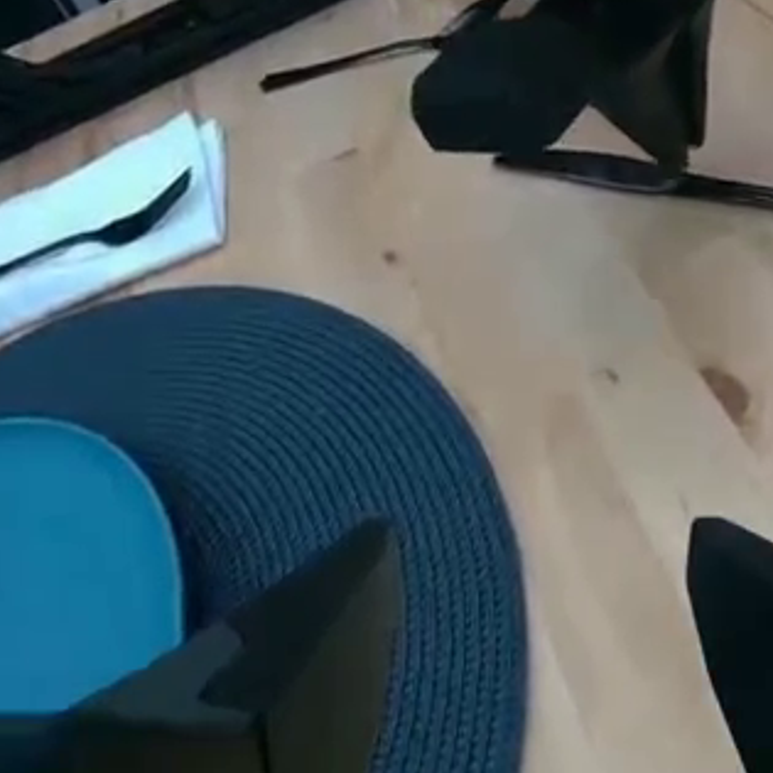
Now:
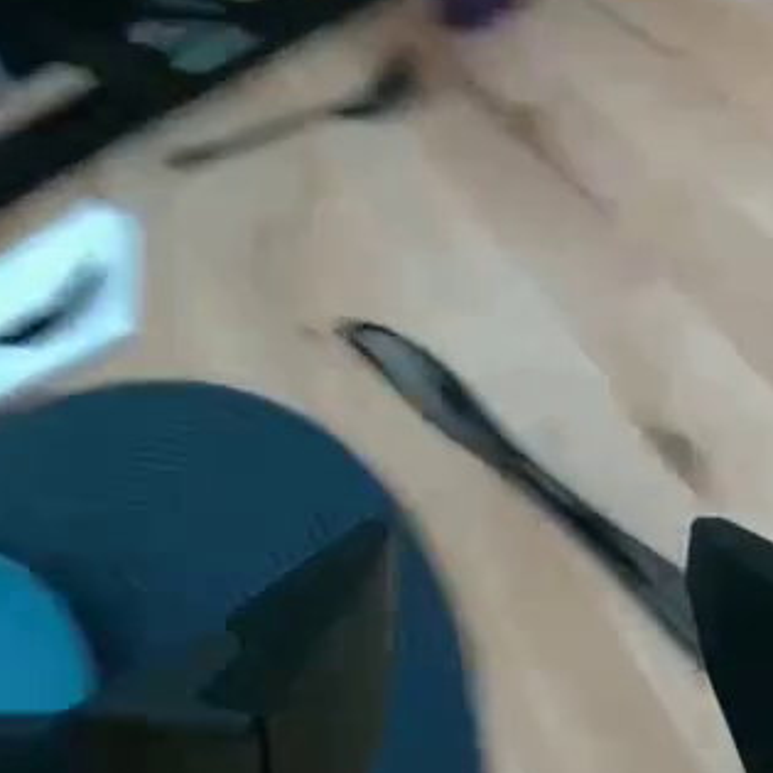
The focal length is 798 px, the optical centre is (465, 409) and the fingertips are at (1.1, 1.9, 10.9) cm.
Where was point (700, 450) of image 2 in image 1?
[751, 395]
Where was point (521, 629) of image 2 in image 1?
[577, 550]
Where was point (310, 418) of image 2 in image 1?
[388, 335]
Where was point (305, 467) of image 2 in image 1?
[383, 382]
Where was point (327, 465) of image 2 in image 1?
[402, 382]
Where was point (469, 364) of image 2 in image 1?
[537, 301]
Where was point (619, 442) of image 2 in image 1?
[674, 380]
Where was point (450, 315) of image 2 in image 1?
[522, 252]
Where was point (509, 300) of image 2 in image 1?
[581, 243]
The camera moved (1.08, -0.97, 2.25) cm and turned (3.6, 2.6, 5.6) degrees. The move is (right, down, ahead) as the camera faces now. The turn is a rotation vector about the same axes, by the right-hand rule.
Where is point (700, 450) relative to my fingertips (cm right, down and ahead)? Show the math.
Same point in image 1: (751, 395)
Lens distortion: small
Corrected for the turn = (751, 395) rotated by (-3.6, -2.6, -5.6) degrees = (711, 419)
Disparity in y = 419 - 450 = -31 px
Pixels from centre = 419 - 409 = 10 px
Depth = (focal length × move down - pixels from centre × move ahead) / disparity = (798 × (-0.97) - 10 × 2.25) / (-31) = (-774.06 - 22.5) / (-31) = -796.56 / (-31) = 25.7 cm
Right of the camera = (x - centre x) × depth / focal length = (700 - 465) × 25.7 / 798 = 7.6 cm
Down from the camera = (y - centre y) × depth / focal length = (450 - 409) × 25.7 / 798 = 1.3 cm
Offset = (right, down, depth) - fingertips = (7.6, 1.3, 25.7) - (1.1, 1.9, 10.9) = (6.5, -0.6, 14.8) cm
Would closing now pinch that exact spot? no
